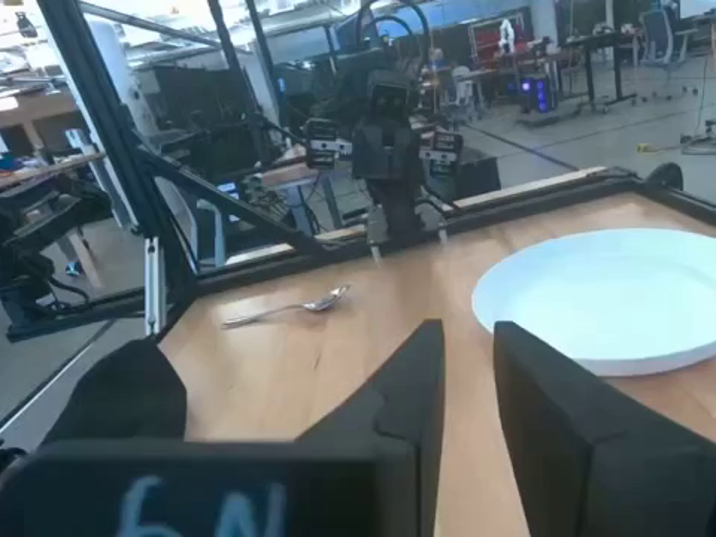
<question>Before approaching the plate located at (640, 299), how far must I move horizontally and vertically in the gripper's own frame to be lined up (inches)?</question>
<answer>You'd move 7.6 inches right and 5.4 inches down.</answer>
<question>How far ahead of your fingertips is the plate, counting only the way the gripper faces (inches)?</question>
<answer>That'd be 13.0 inches.</answer>
